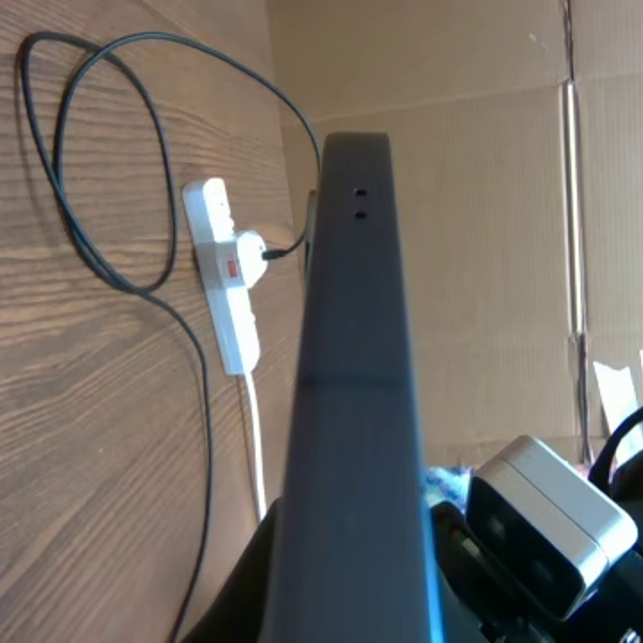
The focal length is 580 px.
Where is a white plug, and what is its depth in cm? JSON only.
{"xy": [233, 265], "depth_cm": 56.7}
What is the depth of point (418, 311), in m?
0.961
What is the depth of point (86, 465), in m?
0.387
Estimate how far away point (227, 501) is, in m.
0.608
